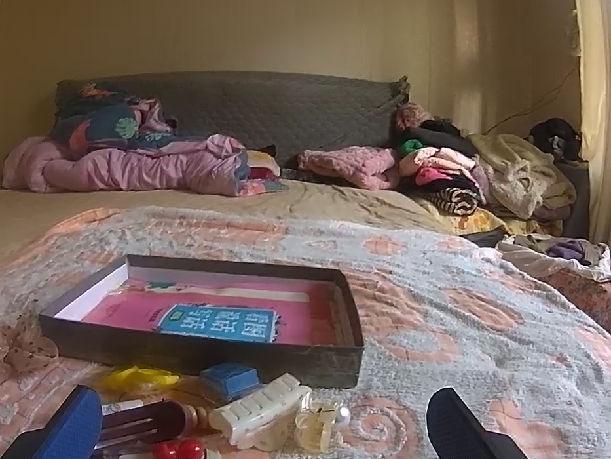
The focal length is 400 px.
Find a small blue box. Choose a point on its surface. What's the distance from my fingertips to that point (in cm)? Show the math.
Where the fingertips would meet: at (268, 390), depth ≈ 12.9 cm
Small blue box: at (229, 380), depth ≈ 29.0 cm
Forward = object depth − fingertip depth = 29.0 − 12.9 = 16.1 cm
Right of the fingertips ≈ -2.7 cm
Down from the fingertips ≈ 3.8 cm
Distance = √(forward² + right² + down²) = √(16.1² + (-2.7)² + 3.8²) = 16.8 cm
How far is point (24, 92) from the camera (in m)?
2.358
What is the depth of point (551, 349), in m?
0.389
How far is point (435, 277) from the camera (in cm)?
65.5
